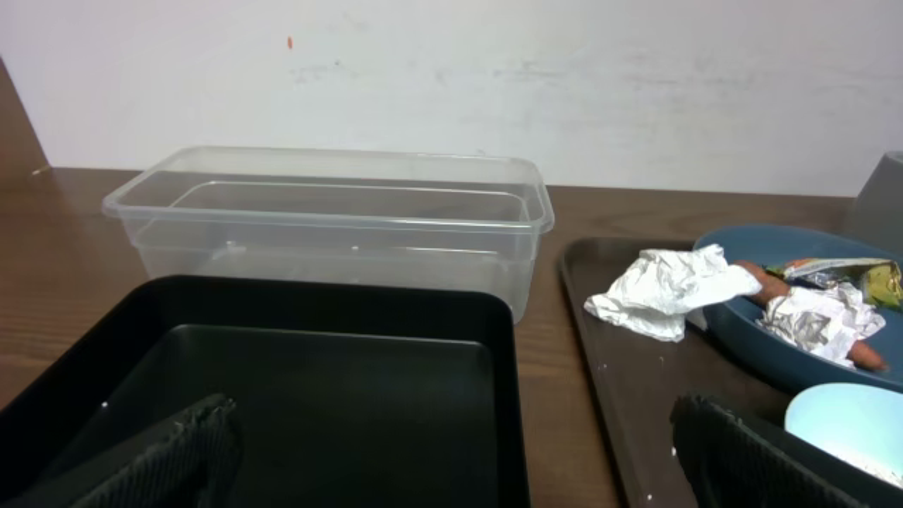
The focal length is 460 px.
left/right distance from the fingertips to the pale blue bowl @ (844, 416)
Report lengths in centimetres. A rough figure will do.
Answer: 22 centimetres to the right
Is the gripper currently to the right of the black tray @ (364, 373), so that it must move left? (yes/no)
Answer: yes
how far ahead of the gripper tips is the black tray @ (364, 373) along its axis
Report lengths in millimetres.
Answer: 178 millimetres
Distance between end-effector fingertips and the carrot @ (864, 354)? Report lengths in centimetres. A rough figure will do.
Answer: 38 centimetres
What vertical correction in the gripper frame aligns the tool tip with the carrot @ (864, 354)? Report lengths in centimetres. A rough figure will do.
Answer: 14 centimetres down
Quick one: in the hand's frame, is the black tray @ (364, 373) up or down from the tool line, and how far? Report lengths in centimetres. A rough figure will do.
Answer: 14 centimetres down
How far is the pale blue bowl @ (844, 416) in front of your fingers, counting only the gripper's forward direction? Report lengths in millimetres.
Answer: 122 millimetres
